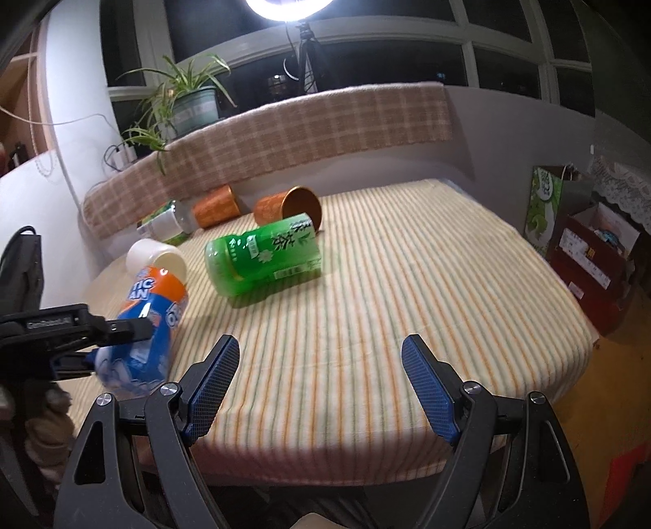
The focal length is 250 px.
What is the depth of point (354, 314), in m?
0.215
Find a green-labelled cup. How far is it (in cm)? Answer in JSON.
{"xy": [283, 248], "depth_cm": 24.5}
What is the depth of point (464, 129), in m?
0.405
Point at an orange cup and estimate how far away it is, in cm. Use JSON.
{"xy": [218, 208], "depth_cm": 42.6}
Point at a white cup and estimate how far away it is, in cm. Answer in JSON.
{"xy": [147, 252], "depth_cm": 26.6}
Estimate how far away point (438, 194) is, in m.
0.367
